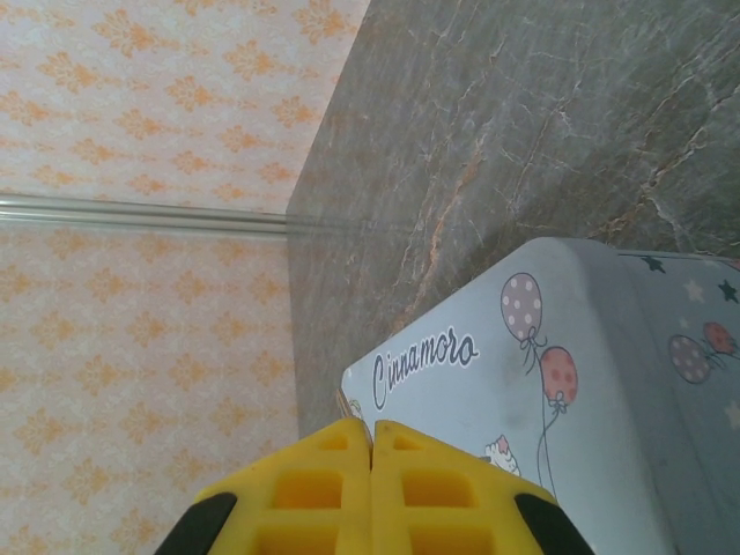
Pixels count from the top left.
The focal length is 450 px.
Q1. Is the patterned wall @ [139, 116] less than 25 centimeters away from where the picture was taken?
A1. No

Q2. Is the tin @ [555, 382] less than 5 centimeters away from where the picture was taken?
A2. No

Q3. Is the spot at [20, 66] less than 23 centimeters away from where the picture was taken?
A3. No

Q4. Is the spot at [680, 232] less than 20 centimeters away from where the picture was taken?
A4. Yes

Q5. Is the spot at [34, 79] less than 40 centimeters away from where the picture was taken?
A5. No

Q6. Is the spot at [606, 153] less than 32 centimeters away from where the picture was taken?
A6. Yes

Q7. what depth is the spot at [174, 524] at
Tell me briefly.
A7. Maybe 62.7 centimeters.

